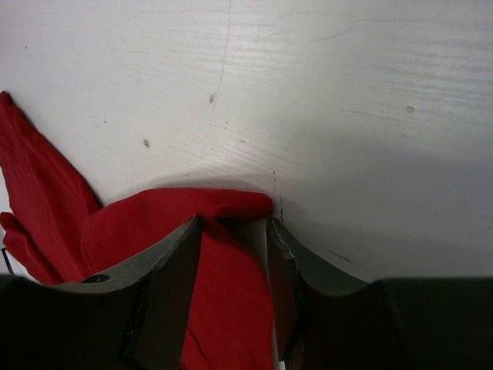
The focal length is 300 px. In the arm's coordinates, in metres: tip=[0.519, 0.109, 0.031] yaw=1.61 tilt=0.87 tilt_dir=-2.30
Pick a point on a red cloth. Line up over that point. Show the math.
Red cloth: pixel (65, 238)
Going straight down, the gripper lands at: (240, 220)
Offset right in the image: about -0.270 m
Offset up in the image: about -0.104 m
Image right, in the arm's axes = (cos(yaw), sin(yaw)) = (cos(1.61), sin(1.61)) = (-0.039, 0.999)
Image up, in the arm's axes = (-sin(yaw), cos(yaw)) = (-0.999, -0.039)
Move = offset right * image right + offset up * image up = -0.270 * (-0.039, 0.999) + (-0.104) * (-0.999, -0.039) = (0.114, -0.266) m
Goal = tip + move = (0.519, 0.109) + (0.114, -0.266) = (0.633, -0.157) m
Length of the move = sqrt(0.114^2 + (-0.266)^2) = 0.289 m
Already lined up (within 0.02 m)? 0.289 >= 0.02, so no
